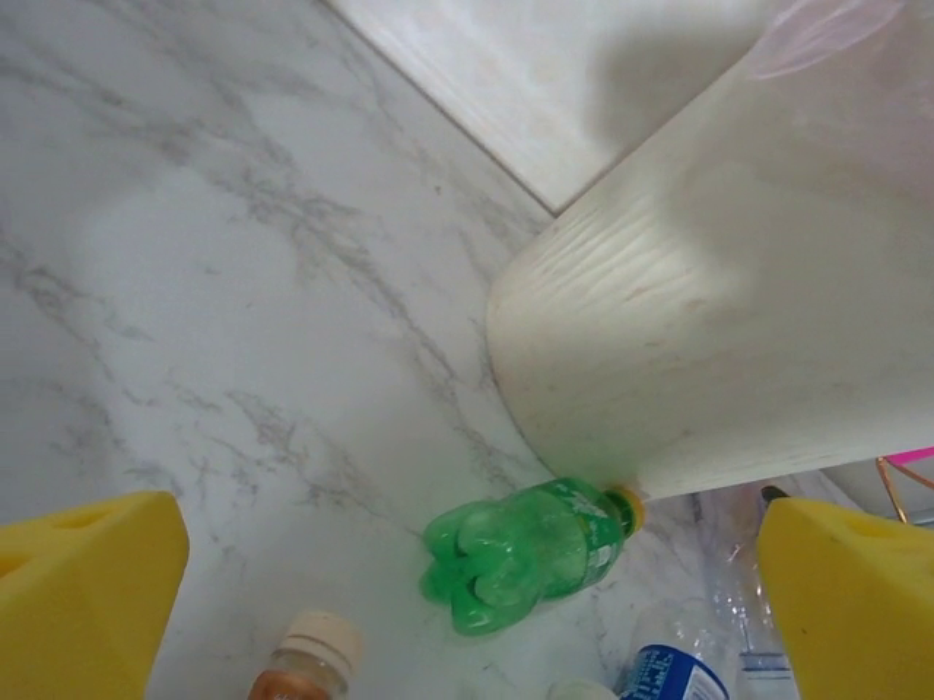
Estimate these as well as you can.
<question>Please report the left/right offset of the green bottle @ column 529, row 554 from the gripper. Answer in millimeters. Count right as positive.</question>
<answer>28</answer>
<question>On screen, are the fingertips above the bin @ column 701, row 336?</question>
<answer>no</answer>
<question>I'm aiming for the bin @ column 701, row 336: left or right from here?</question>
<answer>right</answer>
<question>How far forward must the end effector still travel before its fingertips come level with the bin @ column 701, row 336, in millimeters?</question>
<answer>187</answer>
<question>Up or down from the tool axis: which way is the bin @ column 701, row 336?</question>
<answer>down</answer>
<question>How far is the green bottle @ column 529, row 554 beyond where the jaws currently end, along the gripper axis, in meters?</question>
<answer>0.122</answer>
